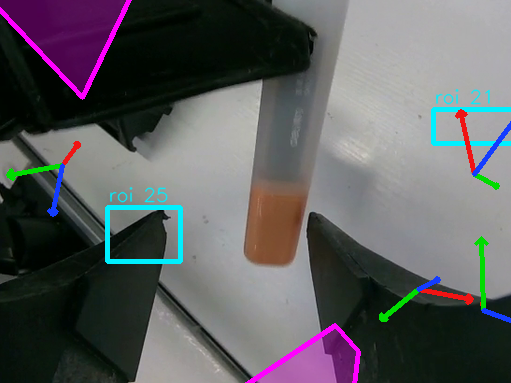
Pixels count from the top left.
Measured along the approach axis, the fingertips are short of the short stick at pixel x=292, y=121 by 1.3 centimetres.
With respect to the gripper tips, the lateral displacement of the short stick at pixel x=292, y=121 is 2.0 centimetres to the right.
